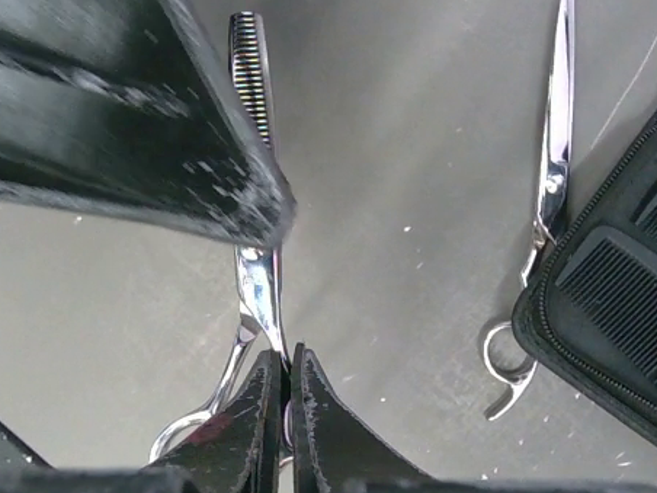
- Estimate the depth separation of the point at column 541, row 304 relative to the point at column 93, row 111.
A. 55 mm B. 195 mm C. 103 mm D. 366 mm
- C
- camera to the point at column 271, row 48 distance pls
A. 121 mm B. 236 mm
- B
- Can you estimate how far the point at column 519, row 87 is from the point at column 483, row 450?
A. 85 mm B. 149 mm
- B
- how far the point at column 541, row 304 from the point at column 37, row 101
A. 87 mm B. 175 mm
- B
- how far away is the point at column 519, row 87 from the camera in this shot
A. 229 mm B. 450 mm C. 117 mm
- A
